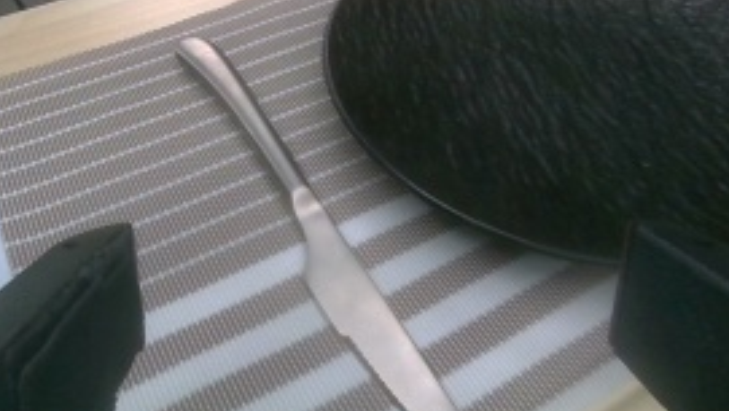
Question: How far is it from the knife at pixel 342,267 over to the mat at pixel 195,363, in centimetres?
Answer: 6.1cm

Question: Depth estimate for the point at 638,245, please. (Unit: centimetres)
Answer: 9.3cm

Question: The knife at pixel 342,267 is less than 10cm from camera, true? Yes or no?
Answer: No

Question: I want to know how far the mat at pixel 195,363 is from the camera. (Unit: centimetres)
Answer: 18.5cm

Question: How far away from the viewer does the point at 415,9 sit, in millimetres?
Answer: 284mm

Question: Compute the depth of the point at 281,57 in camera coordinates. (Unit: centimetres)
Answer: 28.1cm

